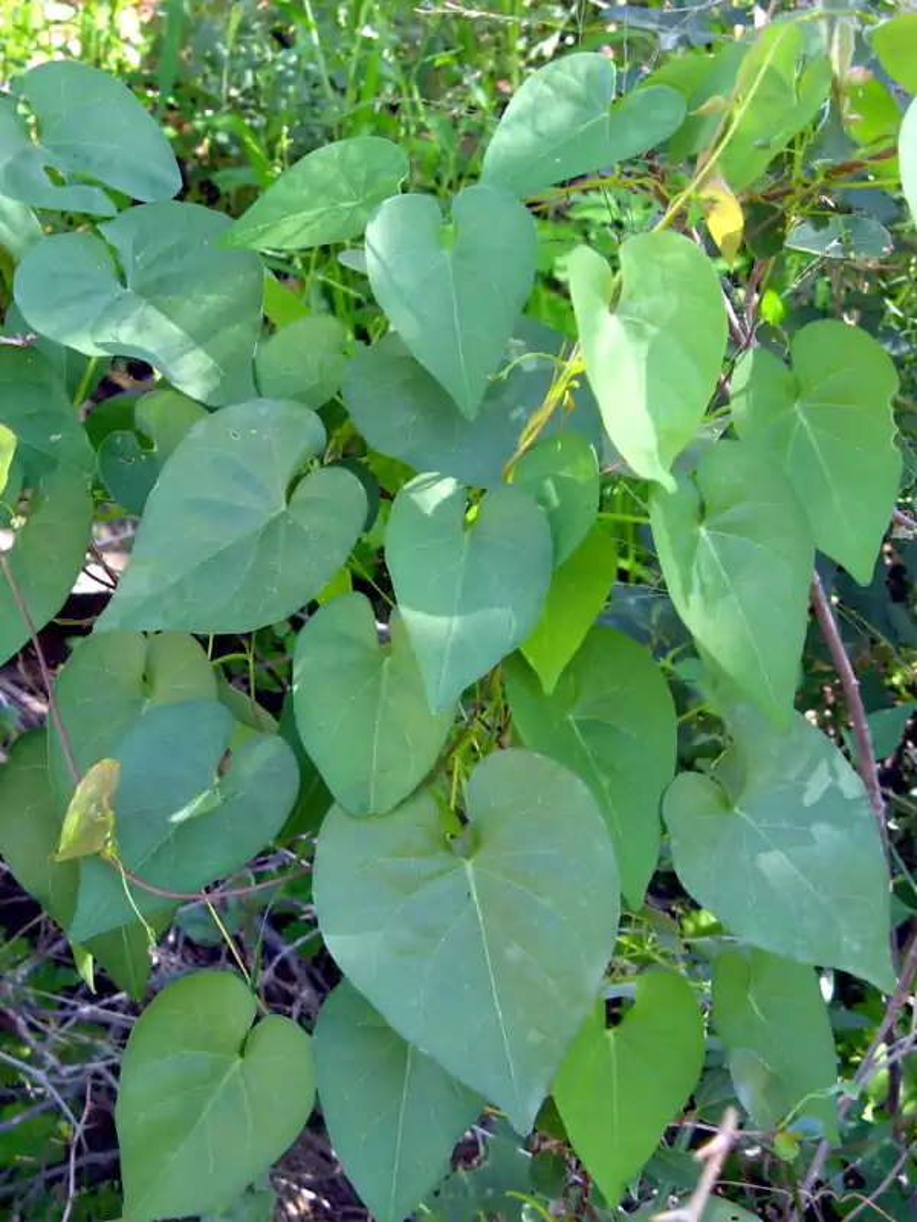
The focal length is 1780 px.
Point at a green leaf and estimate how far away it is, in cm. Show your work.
Location: (477, 924)
Endpoints: (477, 766), (517, 1129)
Span in pixels = sqrt((517 - 477)^2 + (1129 - 766)^2) = 365 px
Actual span ≈ 10.7 cm
Distance = focal length * actual span / span in pixels = 1780 * 10.7 / 365 = 52.2 cm
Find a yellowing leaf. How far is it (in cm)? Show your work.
Location: (90, 813)
Endpoints: (71, 860), (110, 759)
Span in pixels = sqrt((110 - 71)^2 + (860 - 759)^2) = 108 px
Actual span ≈ 3.2 cm
Distance = focal length * actual span / span in pixels = 1780 * 3.2 / 108 = 52.7 cm
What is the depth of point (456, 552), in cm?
52.4
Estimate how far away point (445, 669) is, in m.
0.500
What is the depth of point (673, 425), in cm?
48.6
